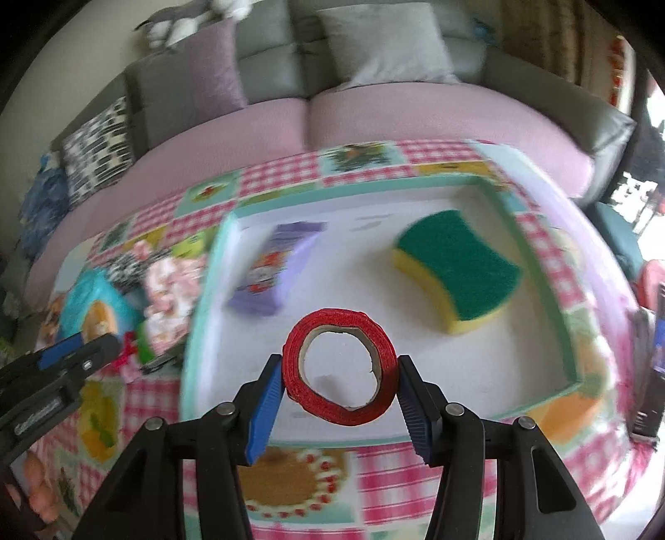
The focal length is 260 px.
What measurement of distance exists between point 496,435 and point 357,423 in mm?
57

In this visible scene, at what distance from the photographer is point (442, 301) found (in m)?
0.172

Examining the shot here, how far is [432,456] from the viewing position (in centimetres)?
6.2

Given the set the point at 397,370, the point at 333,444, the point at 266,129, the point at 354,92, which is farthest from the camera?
the point at 354,92

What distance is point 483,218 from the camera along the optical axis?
229mm

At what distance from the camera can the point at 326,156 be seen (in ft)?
1.129

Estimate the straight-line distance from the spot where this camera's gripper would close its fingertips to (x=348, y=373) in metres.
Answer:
0.053

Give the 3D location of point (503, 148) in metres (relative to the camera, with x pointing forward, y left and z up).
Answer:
(0.323, -0.292, 0.252)

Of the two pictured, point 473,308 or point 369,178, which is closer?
point 473,308

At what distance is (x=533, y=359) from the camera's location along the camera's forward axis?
150 mm

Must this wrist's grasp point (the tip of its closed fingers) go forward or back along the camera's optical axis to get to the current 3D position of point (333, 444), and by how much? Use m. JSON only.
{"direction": "forward", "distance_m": 0.020}

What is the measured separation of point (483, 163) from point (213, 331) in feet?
1.305

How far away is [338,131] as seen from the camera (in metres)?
0.423

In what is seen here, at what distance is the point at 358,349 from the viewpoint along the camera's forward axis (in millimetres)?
185

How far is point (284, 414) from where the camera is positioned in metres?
0.168

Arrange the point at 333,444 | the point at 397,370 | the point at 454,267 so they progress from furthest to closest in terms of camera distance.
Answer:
the point at 454,267, the point at 333,444, the point at 397,370

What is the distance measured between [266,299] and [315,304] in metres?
0.040

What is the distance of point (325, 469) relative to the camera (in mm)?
145

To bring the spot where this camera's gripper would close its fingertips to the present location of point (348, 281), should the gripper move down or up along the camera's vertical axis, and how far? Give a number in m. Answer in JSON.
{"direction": "up", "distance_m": 0.047}

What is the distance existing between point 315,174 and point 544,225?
0.983ft

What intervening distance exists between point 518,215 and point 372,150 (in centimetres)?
22.6

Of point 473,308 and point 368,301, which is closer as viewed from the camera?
point 473,308

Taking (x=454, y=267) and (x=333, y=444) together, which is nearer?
(x=333, y=444)

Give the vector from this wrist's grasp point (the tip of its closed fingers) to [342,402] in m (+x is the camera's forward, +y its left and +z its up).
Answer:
(0.038, -0.003, -0.039)

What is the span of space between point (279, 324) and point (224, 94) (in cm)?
80.7

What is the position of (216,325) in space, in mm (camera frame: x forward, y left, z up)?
(214, 109, -29)

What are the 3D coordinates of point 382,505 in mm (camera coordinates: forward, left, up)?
(124, -30, -141)
